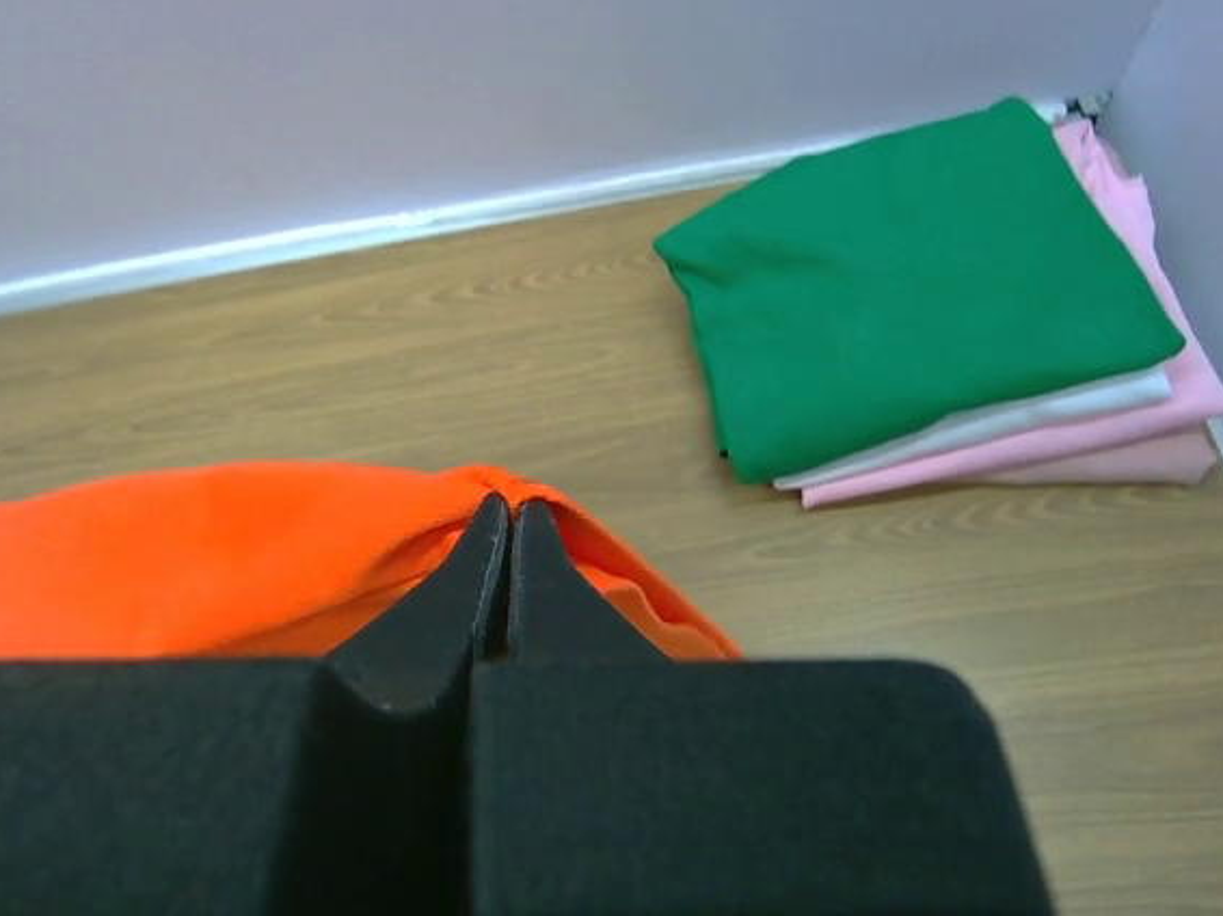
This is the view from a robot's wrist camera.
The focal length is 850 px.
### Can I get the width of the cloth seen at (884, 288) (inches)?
9.5 in.

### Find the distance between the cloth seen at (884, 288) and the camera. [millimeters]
495 mm.

